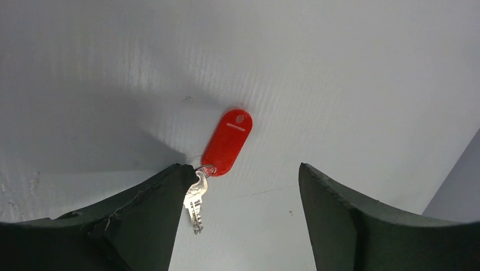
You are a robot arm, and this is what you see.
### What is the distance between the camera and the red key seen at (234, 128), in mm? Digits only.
165

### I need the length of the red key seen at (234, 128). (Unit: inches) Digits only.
2.0

